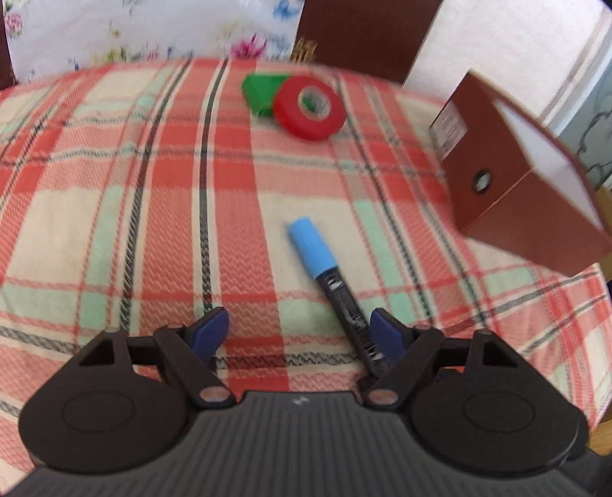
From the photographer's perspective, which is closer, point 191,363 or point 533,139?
point 191,363

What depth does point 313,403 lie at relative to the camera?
5.8 cm

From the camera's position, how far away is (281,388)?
0.443ft

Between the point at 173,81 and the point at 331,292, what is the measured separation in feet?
0.90

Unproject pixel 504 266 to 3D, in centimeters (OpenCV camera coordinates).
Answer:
(20.8, 2.0, 23.3)

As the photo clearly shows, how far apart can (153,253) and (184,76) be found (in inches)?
8.98

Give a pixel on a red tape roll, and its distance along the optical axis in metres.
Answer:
[310,107], 0.239 metres

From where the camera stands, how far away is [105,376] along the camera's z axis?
0.188ft

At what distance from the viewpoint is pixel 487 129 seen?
208 mm

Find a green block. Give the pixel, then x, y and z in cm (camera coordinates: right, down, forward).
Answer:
[260, 93], at (-3.6, -14.6, 24.4)

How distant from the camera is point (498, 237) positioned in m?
0.23

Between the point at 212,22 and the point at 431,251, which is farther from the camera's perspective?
the point at 212,22

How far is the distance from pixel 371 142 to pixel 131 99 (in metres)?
0.25

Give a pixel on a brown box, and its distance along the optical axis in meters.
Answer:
(509, 172), 0.178 meters

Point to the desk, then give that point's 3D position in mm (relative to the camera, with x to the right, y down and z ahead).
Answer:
(115, 214), at (-121, -21, 161)

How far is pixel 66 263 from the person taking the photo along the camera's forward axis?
135 millimetres

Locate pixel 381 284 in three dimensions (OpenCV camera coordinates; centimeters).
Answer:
(5.6, 2.6, 18.6)

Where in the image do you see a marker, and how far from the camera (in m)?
(329, 283), 0.164 m

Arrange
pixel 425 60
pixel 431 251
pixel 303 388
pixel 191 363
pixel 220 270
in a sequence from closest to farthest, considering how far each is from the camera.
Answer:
1. pixel 191 363
2. pixel 303 388
3. pixel 220 270
4. pixel 431 251
5. pixel 425 60

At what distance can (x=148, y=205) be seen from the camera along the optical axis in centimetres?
17.1

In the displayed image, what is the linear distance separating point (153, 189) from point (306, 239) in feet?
0.36

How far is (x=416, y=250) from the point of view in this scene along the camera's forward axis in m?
0.21
